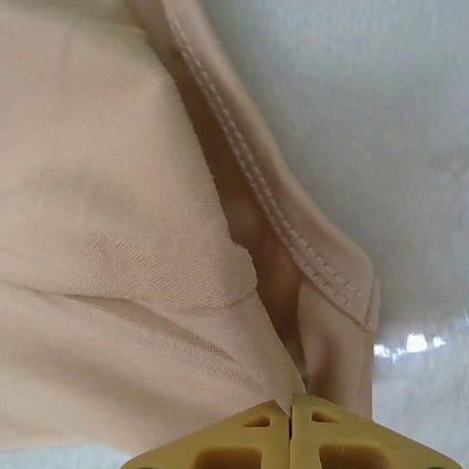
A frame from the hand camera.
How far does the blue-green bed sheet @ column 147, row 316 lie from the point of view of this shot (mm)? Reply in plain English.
I can't find the blue-green bed sheet in this picture.
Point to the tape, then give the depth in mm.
I don't see the tape anywhere in the frame.
